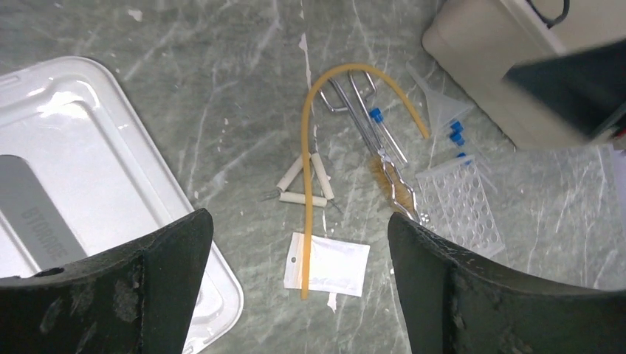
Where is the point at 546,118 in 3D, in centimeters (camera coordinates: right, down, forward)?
(30.5, -7.9, 41.0)

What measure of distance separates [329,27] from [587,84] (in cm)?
27.7

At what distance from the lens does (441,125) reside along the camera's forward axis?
0.446 metres

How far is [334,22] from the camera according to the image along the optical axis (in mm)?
400

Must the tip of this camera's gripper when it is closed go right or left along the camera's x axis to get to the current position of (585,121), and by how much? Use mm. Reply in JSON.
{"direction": "right", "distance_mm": 190}

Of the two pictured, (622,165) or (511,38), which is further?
(622,165)

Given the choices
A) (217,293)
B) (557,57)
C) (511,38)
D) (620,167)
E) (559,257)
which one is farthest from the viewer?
(620,167)

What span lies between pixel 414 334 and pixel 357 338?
0.288 meters

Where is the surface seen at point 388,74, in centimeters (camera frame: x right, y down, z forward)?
(10.2, -13.9, 42.2)

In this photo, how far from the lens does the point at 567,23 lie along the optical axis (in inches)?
18.84

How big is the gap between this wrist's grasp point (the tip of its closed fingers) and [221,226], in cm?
19.8

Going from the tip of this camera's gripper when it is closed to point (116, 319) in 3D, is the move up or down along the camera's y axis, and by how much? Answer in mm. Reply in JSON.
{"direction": "down", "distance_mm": 17}

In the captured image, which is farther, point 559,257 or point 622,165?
point 622,165

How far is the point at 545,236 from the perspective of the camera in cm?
50.3

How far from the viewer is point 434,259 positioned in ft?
0.302

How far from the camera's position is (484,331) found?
6.6 centimetres

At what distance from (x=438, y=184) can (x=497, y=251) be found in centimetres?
12.3

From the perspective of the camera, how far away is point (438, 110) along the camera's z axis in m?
0.446

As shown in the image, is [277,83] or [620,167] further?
[620,167]

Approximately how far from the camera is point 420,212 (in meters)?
0.412

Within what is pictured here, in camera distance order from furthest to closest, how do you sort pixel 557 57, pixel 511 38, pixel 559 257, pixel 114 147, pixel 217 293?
pixel 559 257 > pixel 511 38 > pixel 217 293 > pixel 114 147 > pixel 557 57

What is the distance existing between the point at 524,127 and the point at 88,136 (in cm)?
53.0

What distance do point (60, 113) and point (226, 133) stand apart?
0.144 metres

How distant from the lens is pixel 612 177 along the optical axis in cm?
59.0

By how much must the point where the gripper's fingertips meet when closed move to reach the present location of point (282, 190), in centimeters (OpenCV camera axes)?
(-2.6, -0.5, 19.2)

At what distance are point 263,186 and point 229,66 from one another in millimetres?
137

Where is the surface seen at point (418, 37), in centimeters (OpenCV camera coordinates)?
(15.1, -20.0, 44.9)
